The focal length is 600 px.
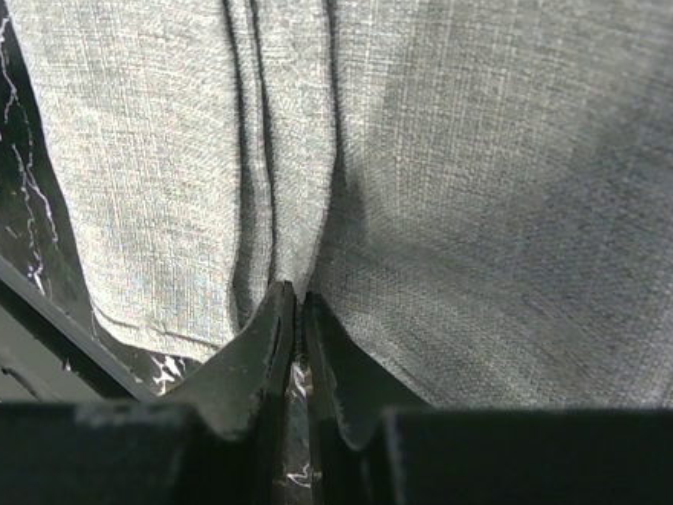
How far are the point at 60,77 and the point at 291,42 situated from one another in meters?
0.066

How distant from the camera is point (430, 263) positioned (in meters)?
0.140

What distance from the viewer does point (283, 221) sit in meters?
0.156

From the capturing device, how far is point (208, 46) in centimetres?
13.7

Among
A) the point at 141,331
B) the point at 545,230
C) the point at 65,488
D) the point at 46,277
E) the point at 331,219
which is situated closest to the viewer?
the point at 65,488

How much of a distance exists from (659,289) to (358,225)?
0.064m

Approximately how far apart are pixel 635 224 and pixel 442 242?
0.128 feet

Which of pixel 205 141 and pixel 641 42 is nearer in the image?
pixel 641 42

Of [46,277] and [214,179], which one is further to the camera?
[46,277]

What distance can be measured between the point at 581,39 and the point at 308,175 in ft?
0.219

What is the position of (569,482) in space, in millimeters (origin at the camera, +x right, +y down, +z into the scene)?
(12, 12, 33)

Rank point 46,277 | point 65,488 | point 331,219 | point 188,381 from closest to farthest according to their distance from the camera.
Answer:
point 65,488, point 188,381, point 331,219, point 46,277

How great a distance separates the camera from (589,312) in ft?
0.410

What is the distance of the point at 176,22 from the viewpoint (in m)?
0.137

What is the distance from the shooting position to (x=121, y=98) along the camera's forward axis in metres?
0.150

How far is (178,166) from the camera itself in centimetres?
15.7

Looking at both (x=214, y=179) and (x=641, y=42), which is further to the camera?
(x=214, y=179)

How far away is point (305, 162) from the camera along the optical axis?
0.141m

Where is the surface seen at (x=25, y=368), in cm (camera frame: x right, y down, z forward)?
(-17.7, 6.5, 33.1)

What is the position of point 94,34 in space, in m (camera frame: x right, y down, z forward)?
(-0.060, -0.054, 0.142)

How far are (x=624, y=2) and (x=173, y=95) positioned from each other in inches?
3.98

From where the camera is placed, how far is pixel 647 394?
0.129 metres
